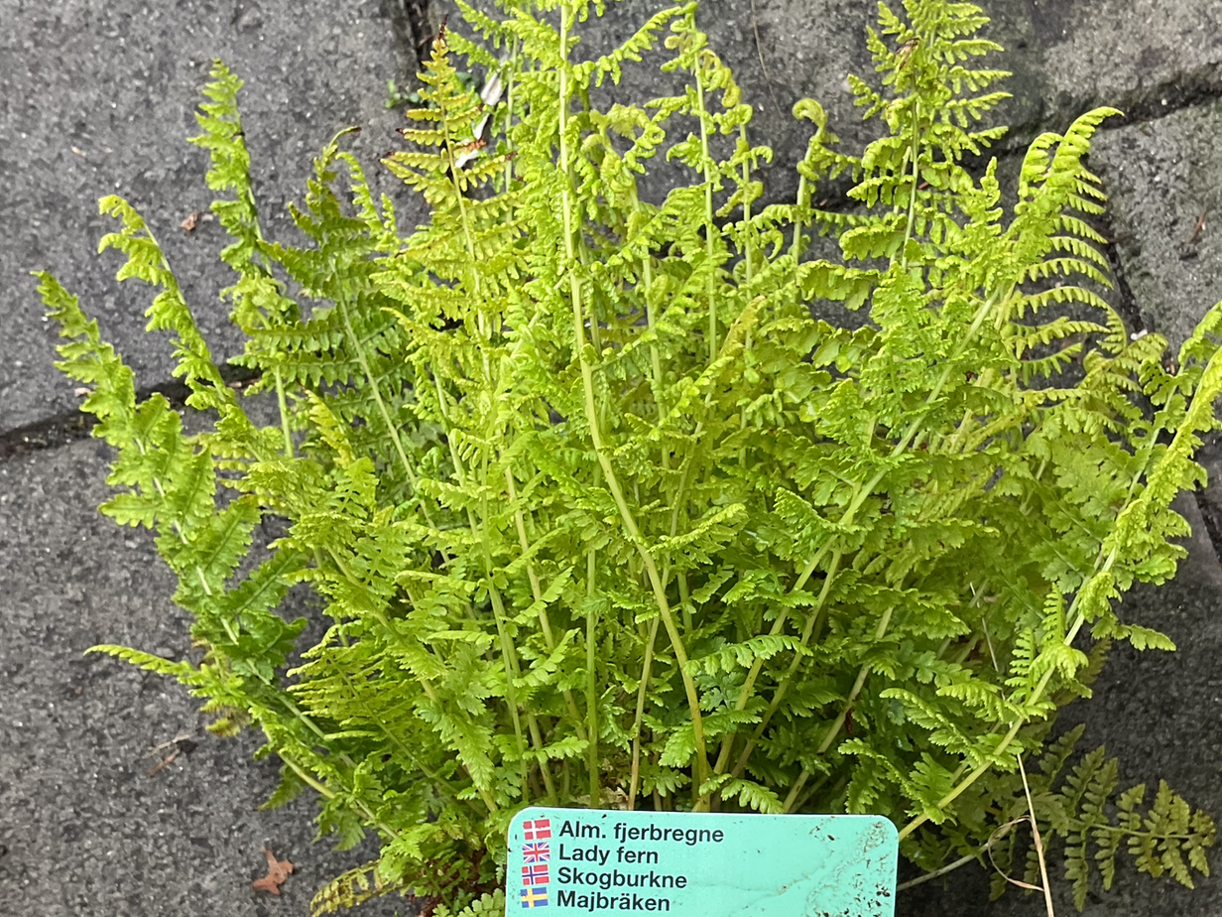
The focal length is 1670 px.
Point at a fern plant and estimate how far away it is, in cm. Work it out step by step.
Position in the image: (661, 452)
Edge pixels: (93, 410), (1196, 482)
Size in the image = sqrt((1196 - 93)^2 + (482 - 410)^2) = 1105 px
Real size ≈ 22.6 cm
Depth = focal length * real size / size in the image = 1670 * 22.6 / 1105 = 34.2 cm
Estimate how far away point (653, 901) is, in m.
0.337
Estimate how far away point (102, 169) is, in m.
0.482
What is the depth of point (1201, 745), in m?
0.484
